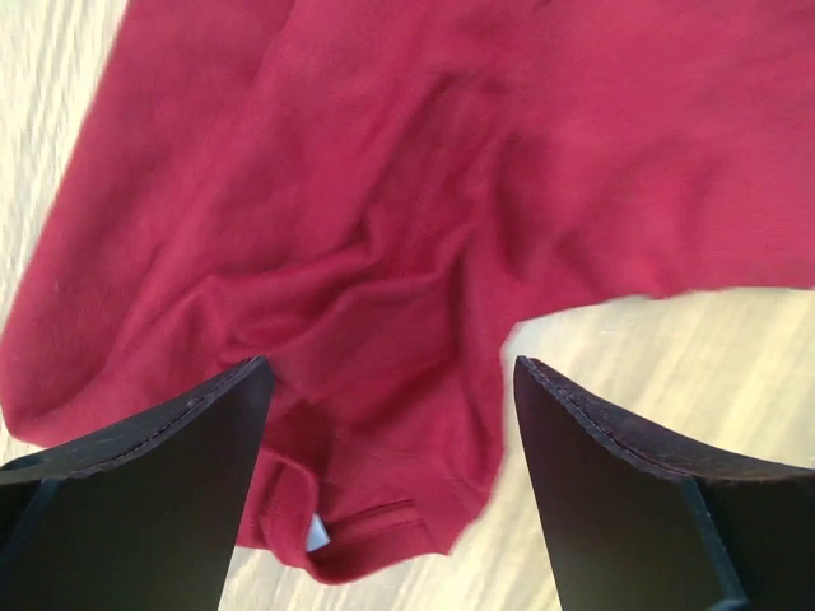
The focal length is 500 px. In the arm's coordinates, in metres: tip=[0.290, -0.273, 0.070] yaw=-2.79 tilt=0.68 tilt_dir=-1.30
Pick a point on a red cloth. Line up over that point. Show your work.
Red cloth: at (340, 190)
Going straight down, the gripper lands at: (387, 325)
Offset right in the picture ≈ -0.017 m
Offset up in the picture ≈ 0.053 m
Picture right, in the arm's axes = (cos(yaw), sin(yaw)) = (cos(-2.79), sin(-2.79)) = (-0.939, -0.344)
Picture up, in the arm's axes = (-sin(yaw), cos(yaw)) = (0.344, -0.939)
Move = offset right × picture right + offset up × picture up = -0.017 × (-0.939, -0.344) + 0.053 × (0.344, -0.939) = (0.034, -0.044) m
Goal = tip + move = (0.290, -0.273) + (0.034, -0.044) = (0.324, -0.317) m
Distance to move = √(0.034² + (-0.044)²) = 0.056 m
Lined up to begin with (within 0.02 m)? 0.056 ≥ 0.02, so no
